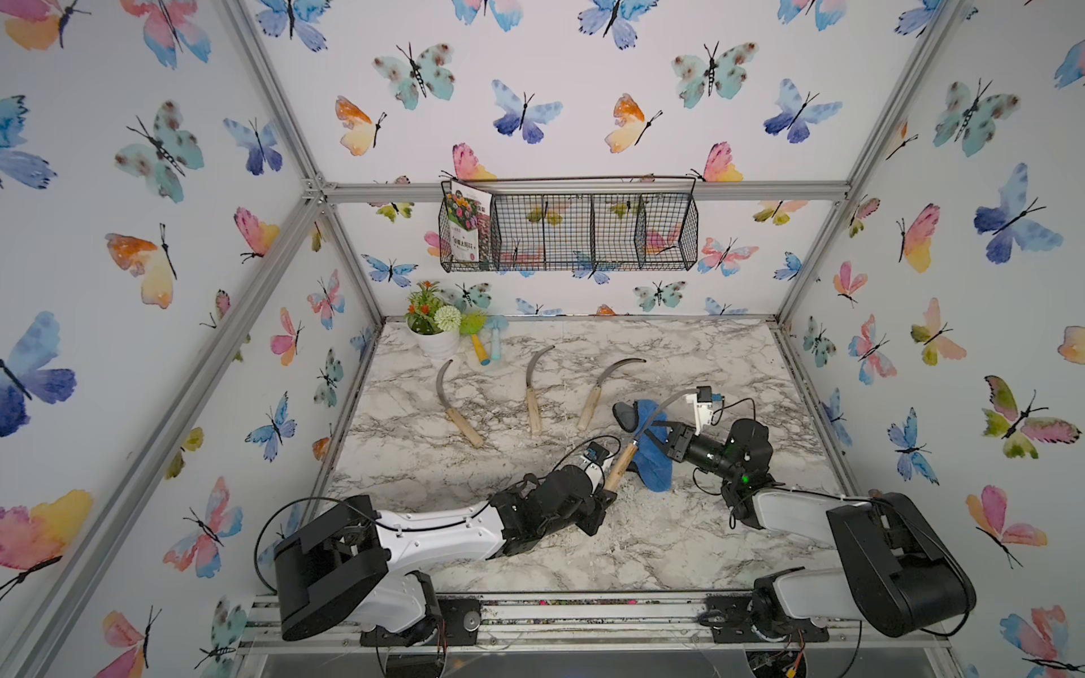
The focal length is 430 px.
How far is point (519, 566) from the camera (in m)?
0.817
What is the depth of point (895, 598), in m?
0.422
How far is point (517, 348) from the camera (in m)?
1.168
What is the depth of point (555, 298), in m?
1.234
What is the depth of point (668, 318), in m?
1.243
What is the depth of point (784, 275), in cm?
116.4
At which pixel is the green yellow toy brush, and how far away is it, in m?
(472, 325), 1.201 m
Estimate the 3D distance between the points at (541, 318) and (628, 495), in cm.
58.5
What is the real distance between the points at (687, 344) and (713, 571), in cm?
57.5
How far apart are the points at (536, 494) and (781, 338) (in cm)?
93.5
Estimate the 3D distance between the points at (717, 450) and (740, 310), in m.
0.646
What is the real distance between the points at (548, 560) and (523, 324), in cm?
64.6
